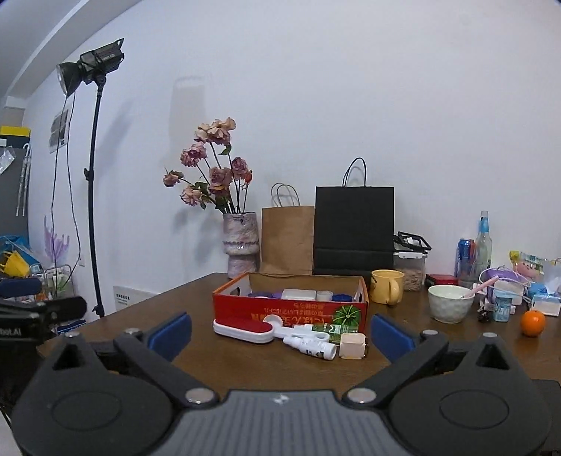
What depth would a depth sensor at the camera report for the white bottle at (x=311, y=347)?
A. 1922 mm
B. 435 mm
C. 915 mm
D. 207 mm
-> B.
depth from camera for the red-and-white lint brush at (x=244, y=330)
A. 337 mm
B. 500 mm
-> B.
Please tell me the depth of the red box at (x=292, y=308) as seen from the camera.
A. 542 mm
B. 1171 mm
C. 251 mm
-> A.
